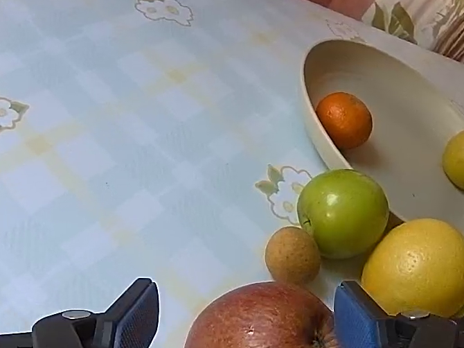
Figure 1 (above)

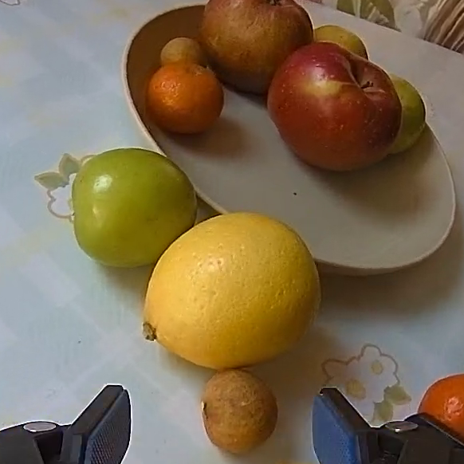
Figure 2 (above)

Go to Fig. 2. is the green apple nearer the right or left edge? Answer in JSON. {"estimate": "left"}
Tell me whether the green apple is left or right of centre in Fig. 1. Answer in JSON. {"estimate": "right"}
